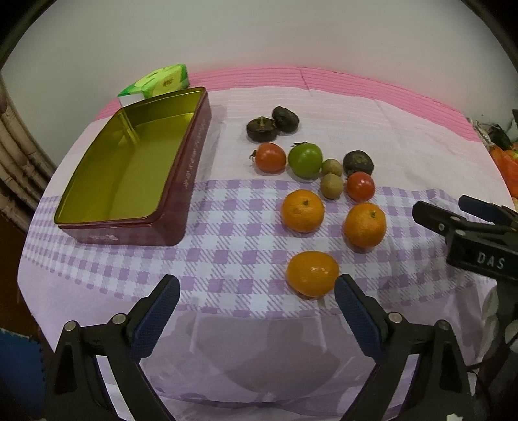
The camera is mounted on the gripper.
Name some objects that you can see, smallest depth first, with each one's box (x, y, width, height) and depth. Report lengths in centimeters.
1. red tomato: [346, 172, 29, 30]; 17.7 cm
2. green tomato: [288, 142, 35, 37]; 19.0 cm
3. dark avocado: [343, 150, 31, 26]; 19.8 cm
4. red tomato: [251, 143, 35, 30]; 19.9 cm
5. rectangular metal tin: [54, 88, 157, 158]; 22.1 cm
6. dark avocado: [272, 106, 27, 27]; 23.2 cm

